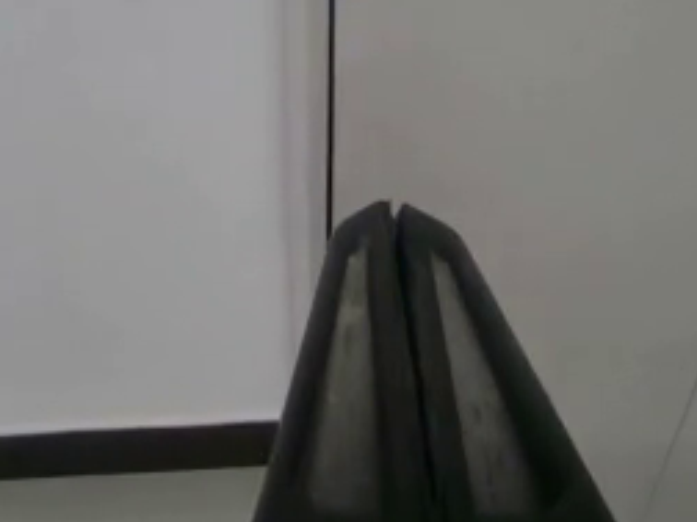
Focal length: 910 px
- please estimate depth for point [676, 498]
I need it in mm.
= 761
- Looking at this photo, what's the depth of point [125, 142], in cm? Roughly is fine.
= 82
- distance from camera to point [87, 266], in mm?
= 898
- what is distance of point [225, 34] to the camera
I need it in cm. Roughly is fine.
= 77
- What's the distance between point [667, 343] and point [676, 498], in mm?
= 197
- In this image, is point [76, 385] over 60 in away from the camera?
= No.
